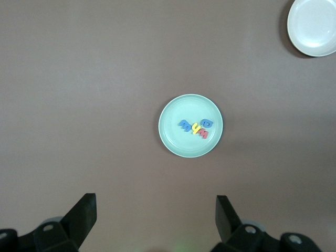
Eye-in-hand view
For a two-finger grasp, how wide is the green plate at x=183, y=145, in cm? Format: JSON
Answer:
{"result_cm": 20.1}
Along the viewing direction, how far away is the green plate at x=183, y=145, in cm? Format: JSON
Answer:
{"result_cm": 66.2}
